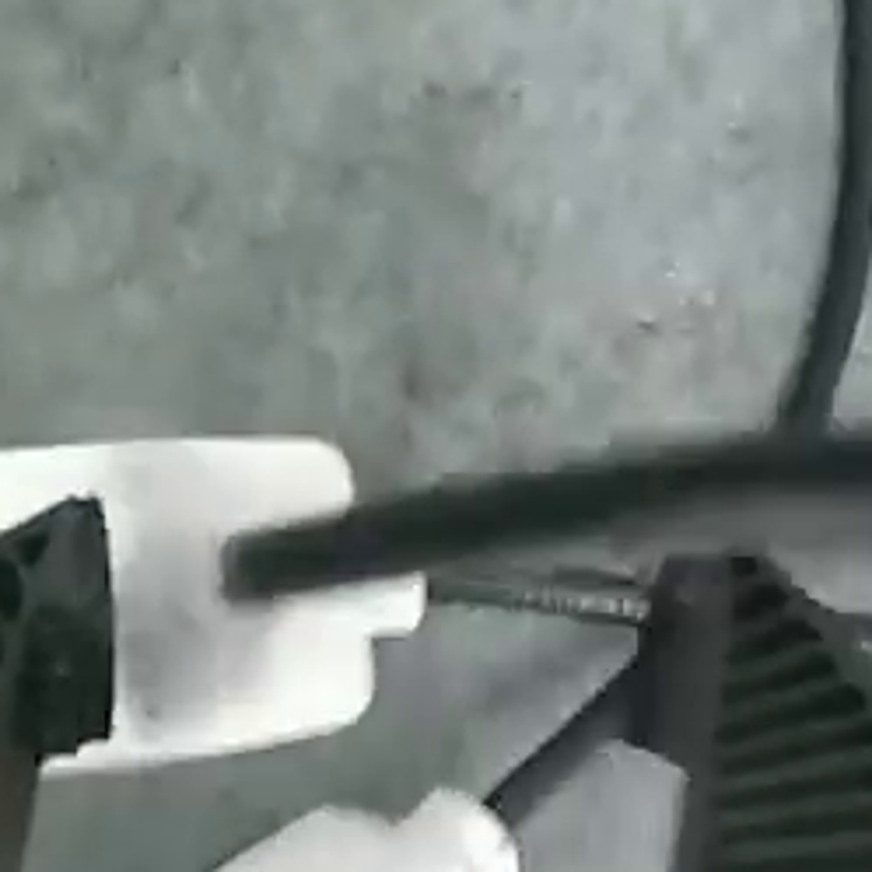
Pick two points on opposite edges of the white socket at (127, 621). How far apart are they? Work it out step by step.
True size ~ 3.1 cm
Opposite edges: (114, 444), (138, 769)
Size in the image = sqrt((138 - 114)**2 + (769 - 444)**2) = 326 px
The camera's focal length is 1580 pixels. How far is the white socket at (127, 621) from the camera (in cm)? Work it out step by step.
Distance = focal length * true size / size in the image = 1580 * 3.1 / 326 = 15.0 cm
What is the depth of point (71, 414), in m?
0.17
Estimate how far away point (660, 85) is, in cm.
17.7
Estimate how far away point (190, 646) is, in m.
0.15
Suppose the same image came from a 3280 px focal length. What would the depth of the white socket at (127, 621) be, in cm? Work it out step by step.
Distance = focal length * true size / size in the image = 3280 * 3.1 / 326 = 31.2 cm
